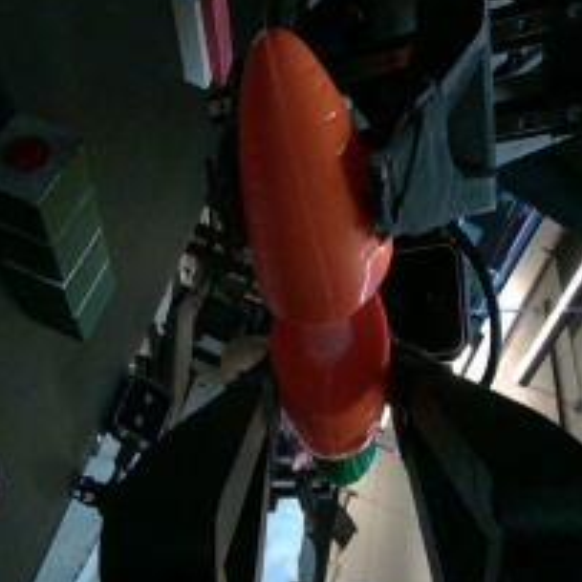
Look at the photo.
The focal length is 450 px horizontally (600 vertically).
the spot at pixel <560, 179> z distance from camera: 791 mm
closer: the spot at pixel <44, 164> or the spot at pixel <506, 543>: the spot at pixel <506, 543>
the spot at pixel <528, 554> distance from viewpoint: 68 mm
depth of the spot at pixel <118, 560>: 71 mm
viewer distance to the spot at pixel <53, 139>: 217 mm
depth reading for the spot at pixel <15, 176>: 204 mm
